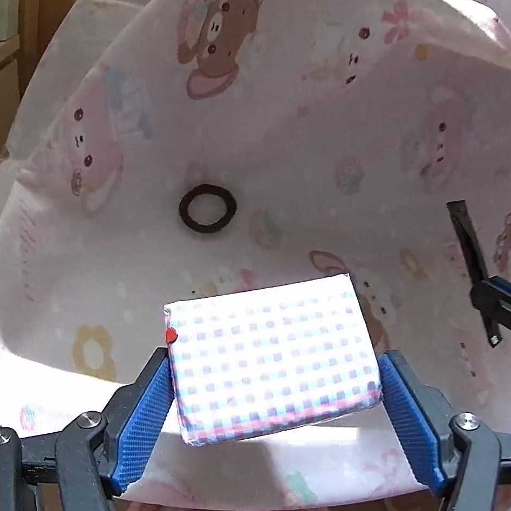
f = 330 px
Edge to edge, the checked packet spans 50 mm.
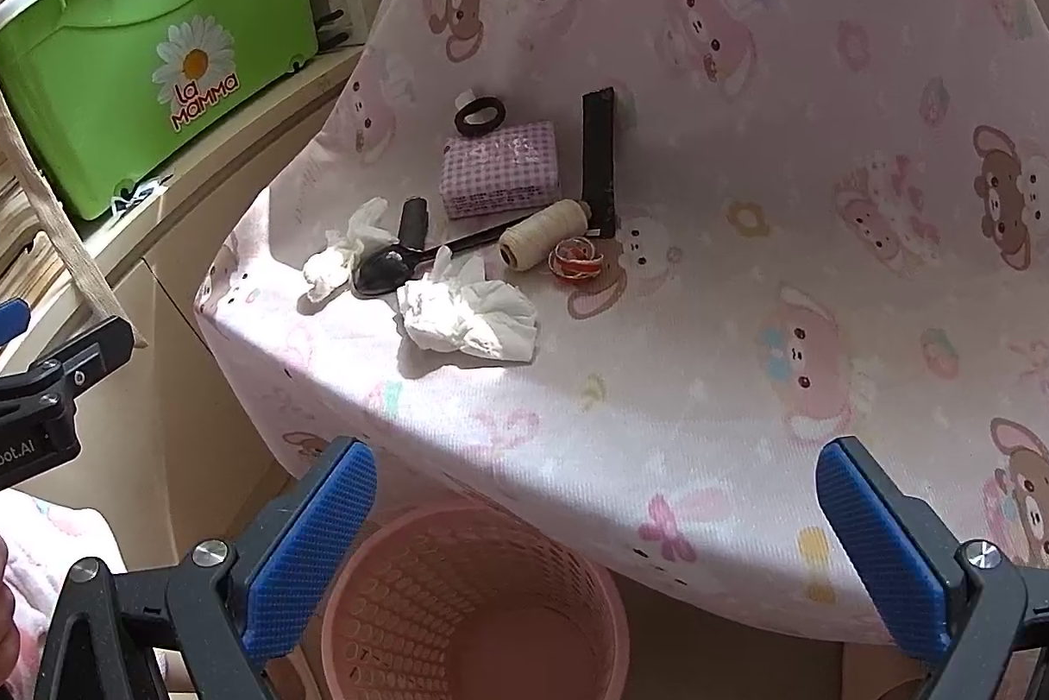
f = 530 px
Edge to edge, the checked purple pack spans 73 mm.
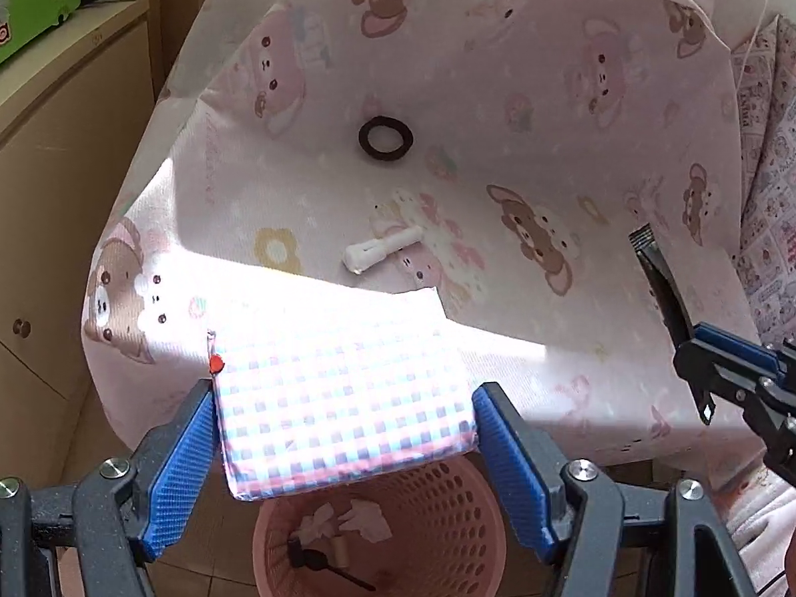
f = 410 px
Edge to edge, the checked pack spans 49 mm.
